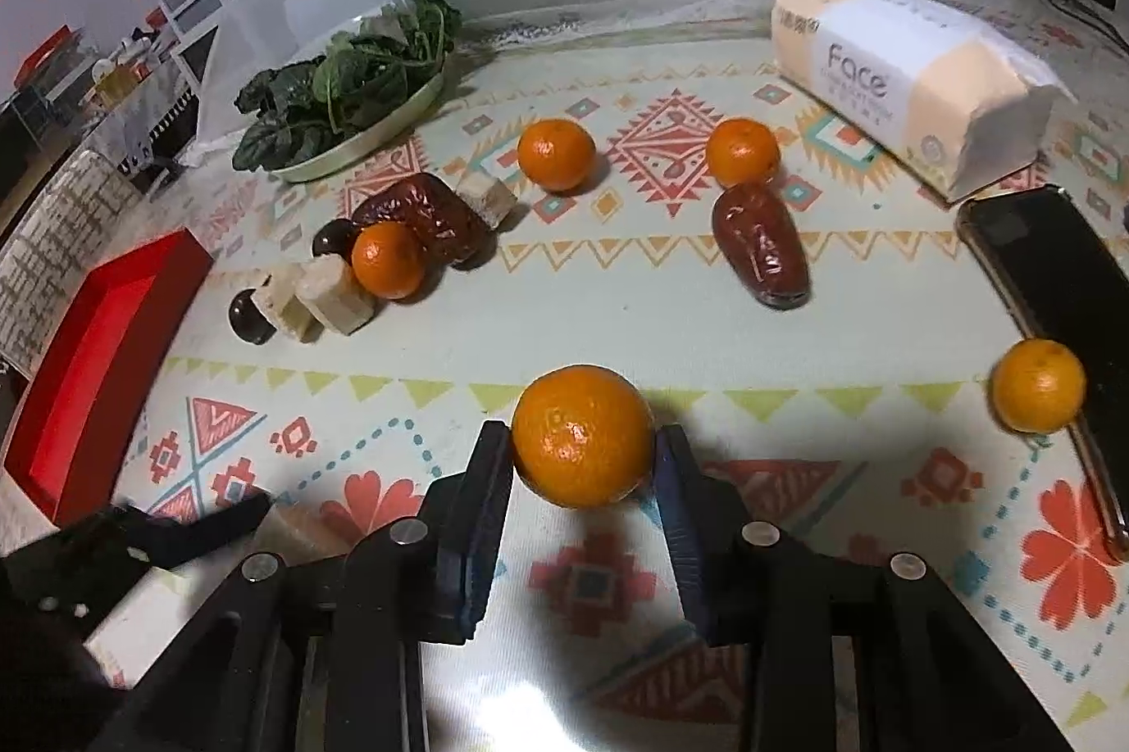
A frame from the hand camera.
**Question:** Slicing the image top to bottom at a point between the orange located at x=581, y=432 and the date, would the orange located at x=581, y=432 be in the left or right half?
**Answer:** left

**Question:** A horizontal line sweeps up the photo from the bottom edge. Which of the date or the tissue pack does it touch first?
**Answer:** the date

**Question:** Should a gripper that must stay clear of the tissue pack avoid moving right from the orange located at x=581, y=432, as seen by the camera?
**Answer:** yes

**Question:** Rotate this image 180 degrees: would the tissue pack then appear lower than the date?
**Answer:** yes

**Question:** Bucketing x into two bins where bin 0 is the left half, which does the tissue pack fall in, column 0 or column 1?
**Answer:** column 1

